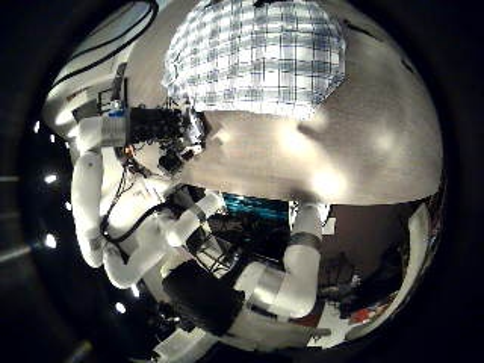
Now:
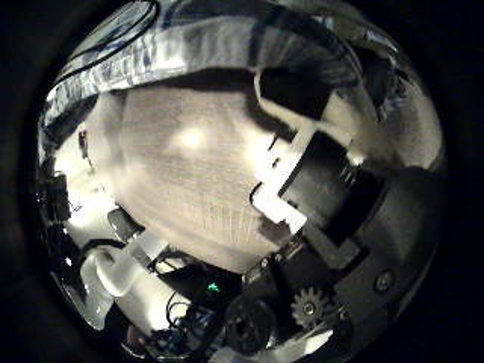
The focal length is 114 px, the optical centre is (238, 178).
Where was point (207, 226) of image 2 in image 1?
[250, 162]
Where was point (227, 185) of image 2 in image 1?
[256, 139]
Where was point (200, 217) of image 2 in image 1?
[246, 158]
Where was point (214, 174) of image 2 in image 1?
[251, 137]
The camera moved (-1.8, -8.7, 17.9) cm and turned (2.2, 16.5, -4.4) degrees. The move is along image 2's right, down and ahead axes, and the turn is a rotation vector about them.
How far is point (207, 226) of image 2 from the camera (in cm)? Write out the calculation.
Same point in image 1: (250, 162)
Lens distortion: small
Corrected for the turn = (250, 162) rotated by (-2.2, -16.5, 4.4) degrees = (218, 166)
Disparity in y = 166 - 226 = -60 px
Pixels from centre = 166 - 178 = -12 px
Depth = (focal length * move down - pixels from centre * move ahead) / disparity = (114 * (-8.7) - (-12) * 17.9) / (-60) = (-991.8 - (-214.8)) / (-60) = -777 / (-60) = 12.9 cm
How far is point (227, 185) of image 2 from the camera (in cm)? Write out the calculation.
Same point in image 1: (256, 139)
Lens distortion: small
Corrected for the turn = (256, 139) rotated by (-2.2, -16.5, 4.4) degrees = (226, 144)
Disparity in y = 144 - 185 = -41 px
Pixels from centre = 144 - 178 = -34 px
Depth = (focal length * move down - pixels from centre * move ahead) / disparity = (114 * (-8.7) - (-34) * 17.9) / (-41) = (-991.8 - (-608.6)) / (-41) = -383.2 / (-41) = 9.3 cm
